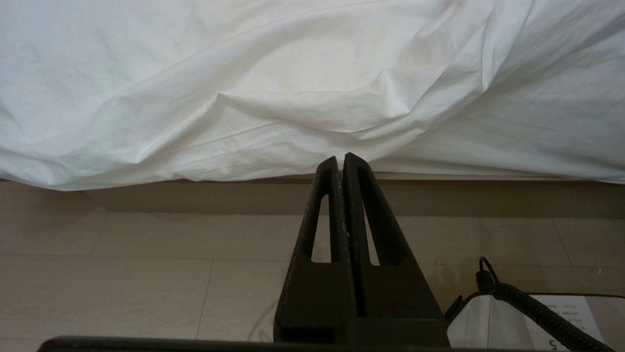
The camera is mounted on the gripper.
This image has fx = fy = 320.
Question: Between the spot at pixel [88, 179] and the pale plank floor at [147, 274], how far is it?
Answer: 50.4 centimeters

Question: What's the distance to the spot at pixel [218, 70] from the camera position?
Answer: 29.5 centimeters

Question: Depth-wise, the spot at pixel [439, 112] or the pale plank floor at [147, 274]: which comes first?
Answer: the spot at pixel [439, 112]

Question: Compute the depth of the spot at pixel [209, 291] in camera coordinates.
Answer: 71.1 centimeters

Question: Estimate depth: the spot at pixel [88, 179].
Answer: 31.3 centimeters

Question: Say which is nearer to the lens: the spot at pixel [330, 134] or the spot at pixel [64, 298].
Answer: the spot at pixel [330, 134]

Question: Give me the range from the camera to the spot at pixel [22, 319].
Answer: 70.4 centimeters

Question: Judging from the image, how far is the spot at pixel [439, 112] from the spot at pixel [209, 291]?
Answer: 63.5 centimeters

